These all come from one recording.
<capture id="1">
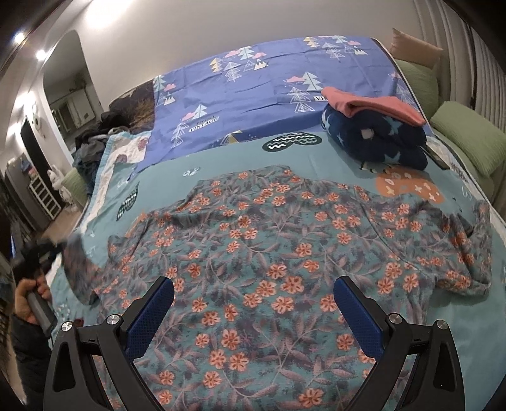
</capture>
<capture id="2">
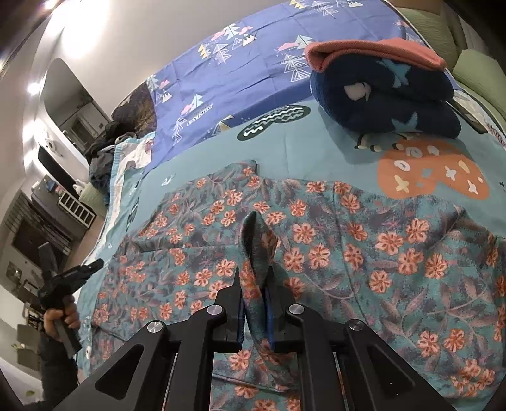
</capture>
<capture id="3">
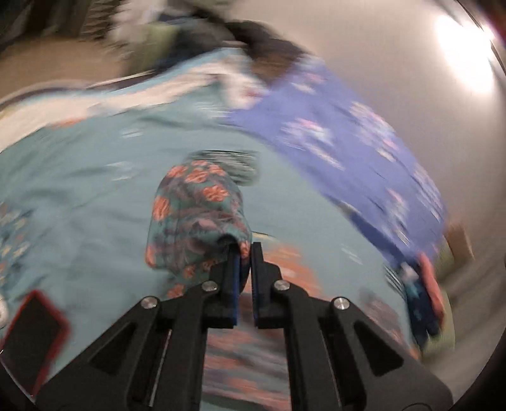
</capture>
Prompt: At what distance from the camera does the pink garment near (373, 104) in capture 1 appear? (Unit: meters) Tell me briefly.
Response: It's 0.249 m away.

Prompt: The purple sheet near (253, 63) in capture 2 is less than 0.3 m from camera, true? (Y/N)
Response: N

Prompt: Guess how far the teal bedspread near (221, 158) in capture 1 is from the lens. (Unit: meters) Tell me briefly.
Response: It's 0.456 m away.

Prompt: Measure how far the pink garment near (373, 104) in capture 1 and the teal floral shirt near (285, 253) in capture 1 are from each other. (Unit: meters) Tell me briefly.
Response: About 0.300 m.

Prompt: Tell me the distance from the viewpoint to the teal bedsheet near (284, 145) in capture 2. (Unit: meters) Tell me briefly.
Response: Estimated at 0.257 m.

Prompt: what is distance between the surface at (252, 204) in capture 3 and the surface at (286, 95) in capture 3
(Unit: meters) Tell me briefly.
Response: Roughly 0.782 m.

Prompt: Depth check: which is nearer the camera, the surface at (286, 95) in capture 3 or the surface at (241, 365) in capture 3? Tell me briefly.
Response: the surface at (241, 365) in capture 3

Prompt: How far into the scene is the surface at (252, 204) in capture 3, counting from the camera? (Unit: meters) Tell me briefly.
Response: About 0.377 m from the camera.

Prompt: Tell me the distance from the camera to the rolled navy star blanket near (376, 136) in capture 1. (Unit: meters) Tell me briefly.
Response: Roughly 0.282 m from the viewpoint.

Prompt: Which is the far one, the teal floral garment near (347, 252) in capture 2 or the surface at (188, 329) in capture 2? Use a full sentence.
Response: The teal floral garment near (347, 252) in capture 2 lies farther out.

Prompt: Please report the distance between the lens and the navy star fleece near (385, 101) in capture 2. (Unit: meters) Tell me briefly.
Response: 0.152 m from the camera.

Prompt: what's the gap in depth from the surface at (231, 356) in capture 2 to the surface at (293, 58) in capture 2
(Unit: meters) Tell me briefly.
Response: The surface at (293, 58) in capture 2 is 0.415 m farther back.

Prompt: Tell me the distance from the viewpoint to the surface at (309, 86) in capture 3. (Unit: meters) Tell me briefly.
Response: Maybe 0.912 m.

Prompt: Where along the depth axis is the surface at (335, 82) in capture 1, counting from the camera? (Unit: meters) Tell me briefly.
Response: Maybe 0.709 m.

